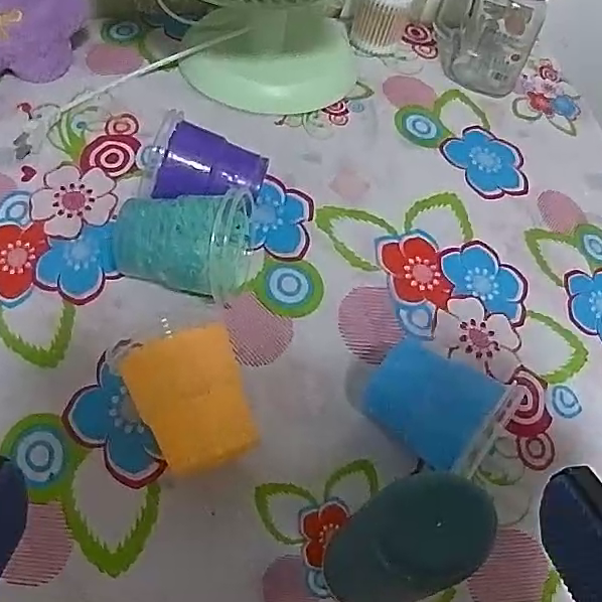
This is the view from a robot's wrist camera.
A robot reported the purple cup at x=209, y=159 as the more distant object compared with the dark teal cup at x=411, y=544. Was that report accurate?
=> yes
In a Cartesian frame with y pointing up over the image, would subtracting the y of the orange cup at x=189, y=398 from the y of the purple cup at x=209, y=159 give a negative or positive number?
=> positive
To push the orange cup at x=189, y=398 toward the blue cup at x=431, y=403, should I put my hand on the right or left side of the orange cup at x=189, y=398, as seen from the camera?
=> left
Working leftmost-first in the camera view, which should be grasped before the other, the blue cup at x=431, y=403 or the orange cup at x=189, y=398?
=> the orange cup
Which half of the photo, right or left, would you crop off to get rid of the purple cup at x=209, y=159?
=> left
